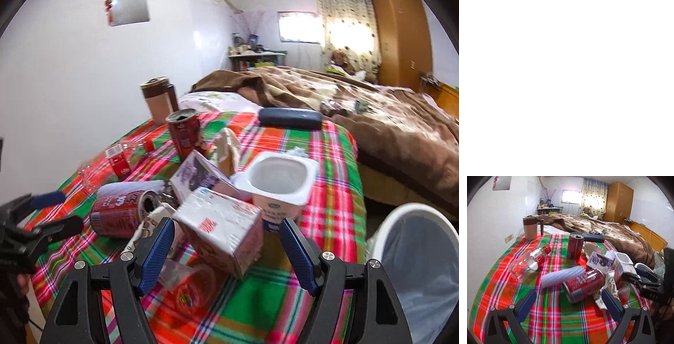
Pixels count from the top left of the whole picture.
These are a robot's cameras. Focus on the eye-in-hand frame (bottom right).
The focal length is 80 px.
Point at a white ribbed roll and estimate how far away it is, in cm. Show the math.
Position in the image: (562, 275)
Edge pixels: (540, 282), (585, 270)
Size in pixels = √((585 − 540)² + (282 − 270)²) = 47 px
Real size ≈ 11.3 cm
Depth = focal length × real size / size in pixels = 80 × 11.3 / 47 = 19.2 cm
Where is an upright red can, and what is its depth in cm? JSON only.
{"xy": [575, 246], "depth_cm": 24.5}
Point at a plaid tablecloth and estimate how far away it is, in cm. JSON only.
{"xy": [557, 318], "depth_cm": 13.3}
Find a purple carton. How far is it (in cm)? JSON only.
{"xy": [600, 261], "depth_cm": 21.6}
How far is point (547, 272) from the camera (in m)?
0.223
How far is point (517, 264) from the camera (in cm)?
16.6
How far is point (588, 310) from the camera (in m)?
0.151
